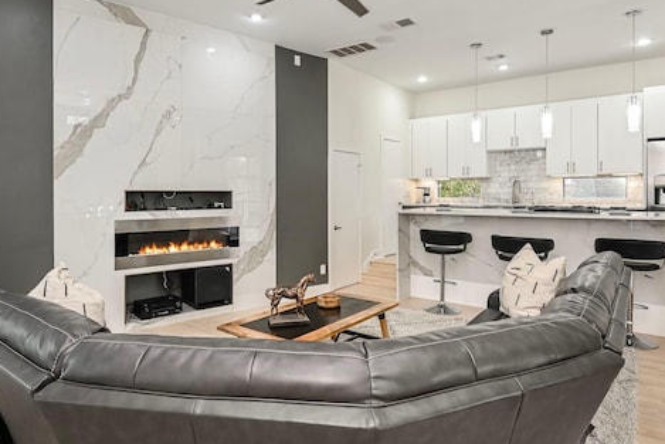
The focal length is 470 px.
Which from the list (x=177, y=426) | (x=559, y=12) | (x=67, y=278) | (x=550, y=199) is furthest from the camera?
(x=550, y=199)

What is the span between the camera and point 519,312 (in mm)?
2972

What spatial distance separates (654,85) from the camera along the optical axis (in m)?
6.33

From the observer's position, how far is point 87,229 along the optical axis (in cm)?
432

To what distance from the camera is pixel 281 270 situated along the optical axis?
19.6 ft

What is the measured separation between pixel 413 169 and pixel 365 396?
740cm

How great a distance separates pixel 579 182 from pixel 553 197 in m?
0.41

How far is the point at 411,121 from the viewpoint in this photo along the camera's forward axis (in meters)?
8.18

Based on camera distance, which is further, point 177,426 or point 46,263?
point 46,263

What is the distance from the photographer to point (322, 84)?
21.0ft

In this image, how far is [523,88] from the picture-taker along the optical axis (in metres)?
7.43

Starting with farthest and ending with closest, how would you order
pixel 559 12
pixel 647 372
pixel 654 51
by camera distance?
pixel 654 51, pixel 559 12, pixel 647 372

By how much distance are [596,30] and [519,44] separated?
835 millimetres

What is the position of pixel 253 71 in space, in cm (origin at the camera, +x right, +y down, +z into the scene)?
(-94, -178, 556)

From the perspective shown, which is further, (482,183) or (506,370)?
(482,183)

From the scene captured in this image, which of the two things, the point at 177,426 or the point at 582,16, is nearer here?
the point at 177,426

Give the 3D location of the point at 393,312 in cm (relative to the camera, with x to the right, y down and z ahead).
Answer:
(66, 98, 513)

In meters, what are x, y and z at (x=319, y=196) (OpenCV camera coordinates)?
(-0.17, -0.35, 6.41)

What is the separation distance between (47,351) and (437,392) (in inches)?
42.6

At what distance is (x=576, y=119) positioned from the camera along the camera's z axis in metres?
6.52

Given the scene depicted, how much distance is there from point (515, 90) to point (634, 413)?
5818 mm

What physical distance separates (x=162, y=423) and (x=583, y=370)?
3.67 feet

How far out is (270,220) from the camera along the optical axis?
5813 millimetres
